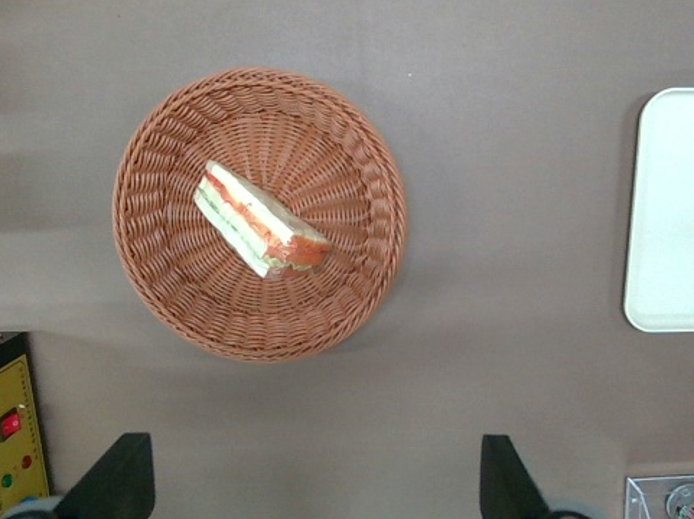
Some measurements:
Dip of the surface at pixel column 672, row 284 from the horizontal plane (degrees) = 0 degrees
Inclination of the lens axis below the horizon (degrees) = 79 degrees
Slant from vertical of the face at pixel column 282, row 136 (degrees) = 87 degrees
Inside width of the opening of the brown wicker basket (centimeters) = 27.5 centimetres
